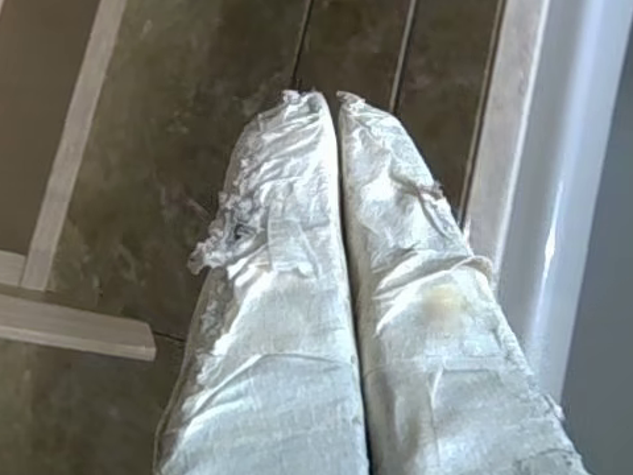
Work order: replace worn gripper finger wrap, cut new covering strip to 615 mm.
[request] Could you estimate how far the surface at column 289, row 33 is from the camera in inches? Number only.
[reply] 23.0
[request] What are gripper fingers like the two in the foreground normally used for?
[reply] Grasping and holding objects
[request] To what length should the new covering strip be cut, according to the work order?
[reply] The new covering strip should be cut to 615 mm.
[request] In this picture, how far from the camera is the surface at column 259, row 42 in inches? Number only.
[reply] 23.6
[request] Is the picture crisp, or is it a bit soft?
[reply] A bit soft
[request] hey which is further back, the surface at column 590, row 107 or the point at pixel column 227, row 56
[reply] point at pixel column 227, row 56
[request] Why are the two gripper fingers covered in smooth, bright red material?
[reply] They aren't red or smooth; their covering is whitish, wrinkled and frayed.
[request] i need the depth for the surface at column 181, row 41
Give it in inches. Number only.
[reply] 25.9
